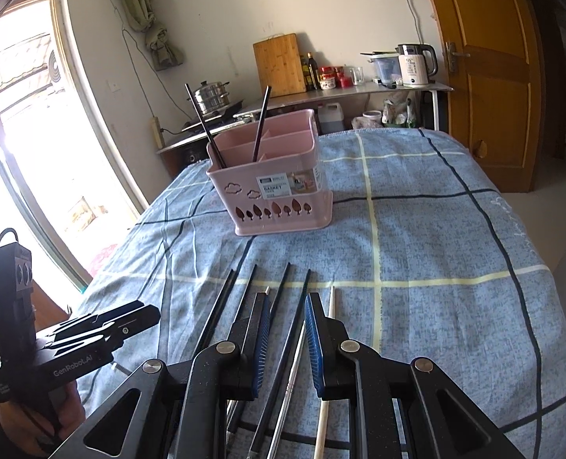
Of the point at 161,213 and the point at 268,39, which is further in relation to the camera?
the point at 268,39

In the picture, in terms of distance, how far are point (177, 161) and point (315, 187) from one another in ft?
5.42

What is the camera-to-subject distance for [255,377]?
2.67 inches

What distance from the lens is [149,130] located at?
4.588ft

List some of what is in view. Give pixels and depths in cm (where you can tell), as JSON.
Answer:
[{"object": "blue checked cloth", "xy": [424, 232], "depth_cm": 25.8}, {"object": "pink divided basket", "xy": [279, 189], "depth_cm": 30.4}, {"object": "wooden door", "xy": [483, 75]}, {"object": "kettle", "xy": [415, 65], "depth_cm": 85.0}]

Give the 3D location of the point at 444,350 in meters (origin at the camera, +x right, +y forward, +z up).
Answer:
(0.138, 0.153, -0.101)

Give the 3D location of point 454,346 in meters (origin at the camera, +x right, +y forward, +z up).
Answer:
(0.147, 0.151, -0.099)

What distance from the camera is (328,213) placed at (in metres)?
0.34

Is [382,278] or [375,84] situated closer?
[382,278]

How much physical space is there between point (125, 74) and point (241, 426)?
1860 mm

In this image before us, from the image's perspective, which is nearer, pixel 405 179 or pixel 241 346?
pixel 241 346

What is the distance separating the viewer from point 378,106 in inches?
56.01

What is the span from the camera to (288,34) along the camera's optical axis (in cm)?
121.4

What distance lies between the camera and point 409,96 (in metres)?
1.23

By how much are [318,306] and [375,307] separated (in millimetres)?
133

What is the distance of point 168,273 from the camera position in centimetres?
33.9

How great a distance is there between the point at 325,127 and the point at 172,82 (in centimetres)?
127.8

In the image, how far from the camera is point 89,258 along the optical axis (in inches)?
84.51
